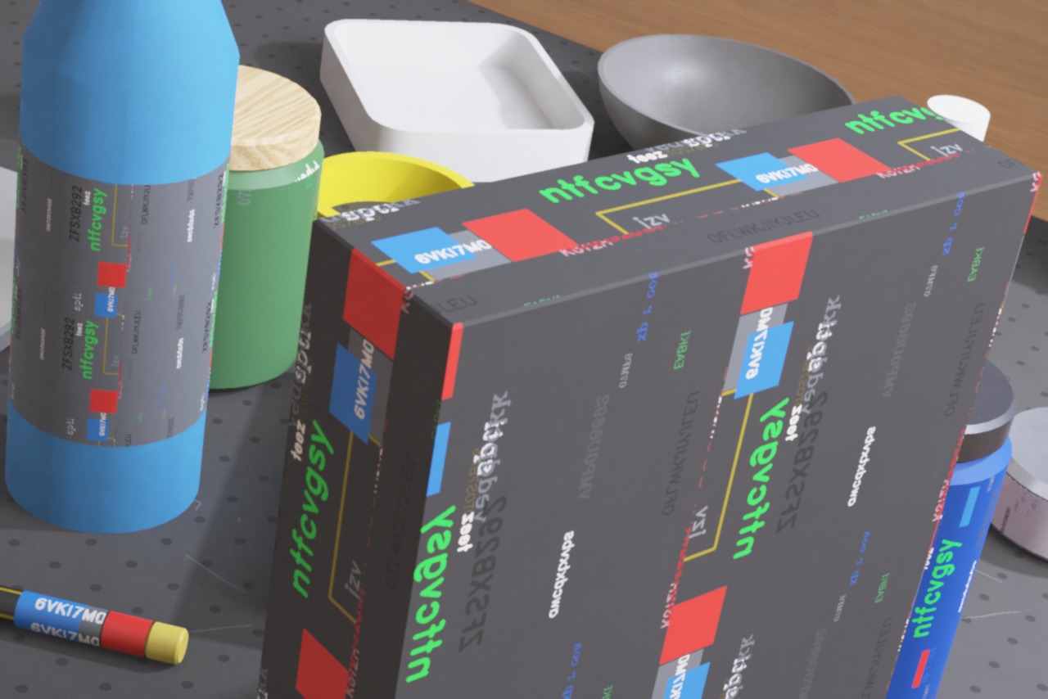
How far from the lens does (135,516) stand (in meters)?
0.84

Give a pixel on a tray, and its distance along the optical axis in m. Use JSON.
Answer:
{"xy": [453, 96], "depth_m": 1.244}

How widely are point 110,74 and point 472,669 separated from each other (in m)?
0.31

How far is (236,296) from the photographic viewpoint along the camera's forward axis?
914 mm

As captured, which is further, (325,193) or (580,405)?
(325,193)

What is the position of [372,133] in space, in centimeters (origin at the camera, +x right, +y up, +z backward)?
(-7.9, 11.2, -114.3)

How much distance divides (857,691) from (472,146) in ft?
1.78

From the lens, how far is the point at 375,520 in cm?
50.8

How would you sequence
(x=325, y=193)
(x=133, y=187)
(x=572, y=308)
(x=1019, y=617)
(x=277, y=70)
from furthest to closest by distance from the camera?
(x=277, y=70), (x=325, y=193), (x=1019, y=617), (x=133, y=187), (x=572, y=308)

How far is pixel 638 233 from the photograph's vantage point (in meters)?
0.52

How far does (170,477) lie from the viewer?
2.779ft

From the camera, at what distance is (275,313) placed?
0.93 m

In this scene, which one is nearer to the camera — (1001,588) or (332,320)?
(332,320)

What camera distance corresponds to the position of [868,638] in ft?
2.13

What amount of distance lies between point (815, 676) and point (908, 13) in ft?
11.65

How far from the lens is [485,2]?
12.419 ft

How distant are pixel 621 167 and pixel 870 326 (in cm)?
7.9

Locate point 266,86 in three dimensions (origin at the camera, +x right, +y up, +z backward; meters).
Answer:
(-0.109, 0.111, -0.930)
